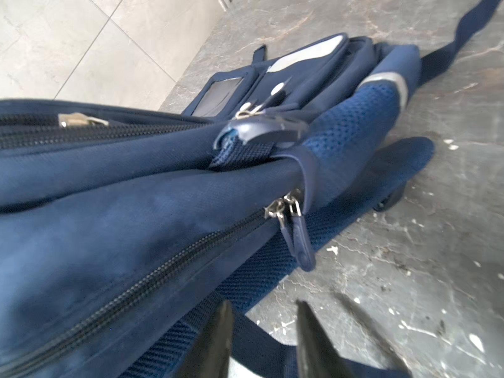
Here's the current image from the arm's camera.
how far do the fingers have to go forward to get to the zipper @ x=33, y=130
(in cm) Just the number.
1.8

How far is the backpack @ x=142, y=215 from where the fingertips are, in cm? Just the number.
6.5

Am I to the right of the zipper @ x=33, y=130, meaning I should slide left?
yes

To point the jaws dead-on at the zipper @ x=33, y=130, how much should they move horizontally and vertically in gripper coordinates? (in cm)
left by 9.0, up by 7.0

